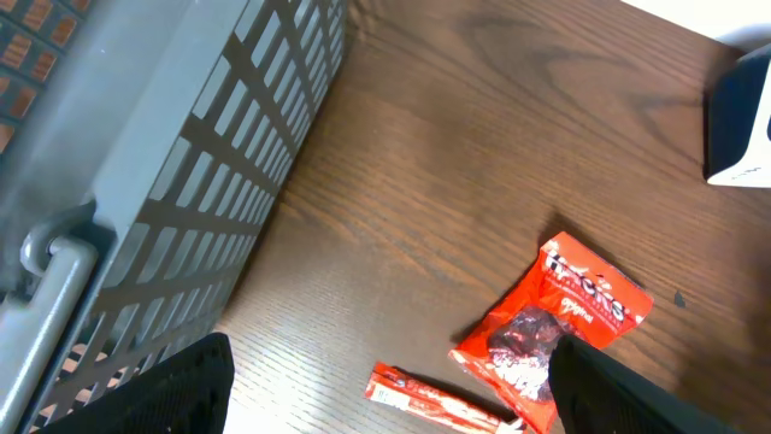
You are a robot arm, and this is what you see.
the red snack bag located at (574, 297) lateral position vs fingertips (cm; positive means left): -16.5
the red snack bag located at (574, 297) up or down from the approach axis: down
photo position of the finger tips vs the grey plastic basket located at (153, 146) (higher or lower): lower
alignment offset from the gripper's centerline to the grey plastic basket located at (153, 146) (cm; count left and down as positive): [7.1, -3.9]
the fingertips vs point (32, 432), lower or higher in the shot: higher
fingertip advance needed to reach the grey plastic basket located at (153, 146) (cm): 4.5
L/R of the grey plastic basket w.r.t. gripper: left
